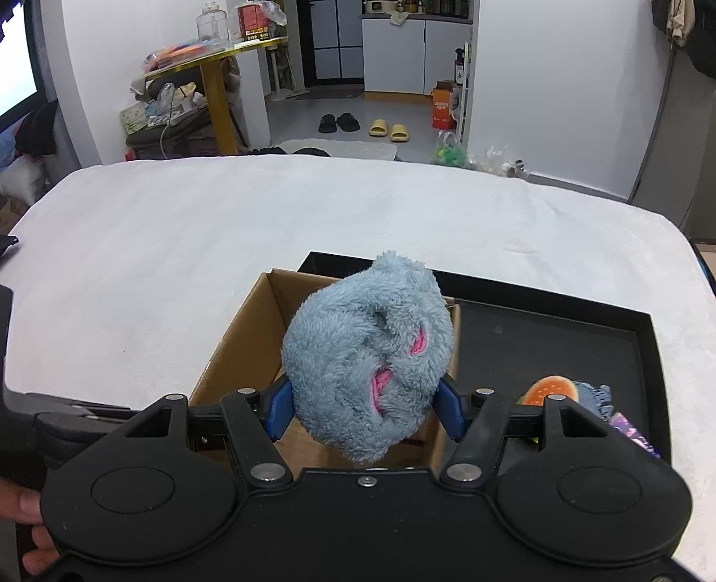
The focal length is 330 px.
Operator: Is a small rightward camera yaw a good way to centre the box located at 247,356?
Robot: no
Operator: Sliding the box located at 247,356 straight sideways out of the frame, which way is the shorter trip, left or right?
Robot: left
